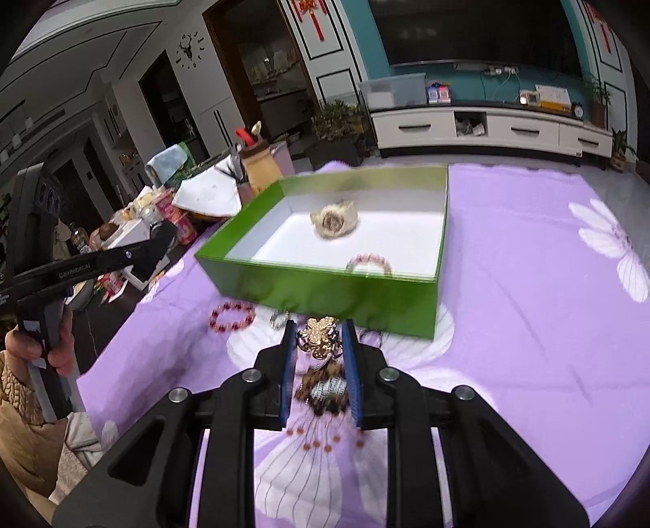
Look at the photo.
Input: Taking depth into account, what's the distance between the spot at (x=476, y=81) and the spot at (x=391, y=78) in m?
Output: 0.72
Input: Please report the distance between the lens and the spot at (x=267, y=74). [m]
Output: 3.22
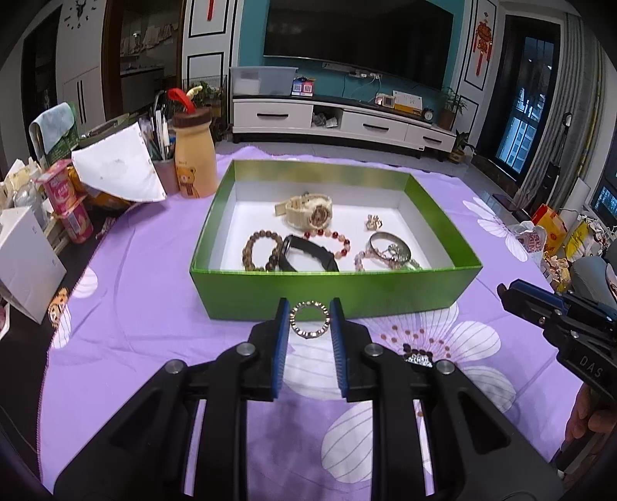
Input: Taking depth into account, what's the distance between the spot at (x=164, y=142) and the spot at (x=363, y=86) in m?
Output: 2.00
Input: Please report the distance between the lens and the spot at (x=476, y=374). [m]
Output: 0.18
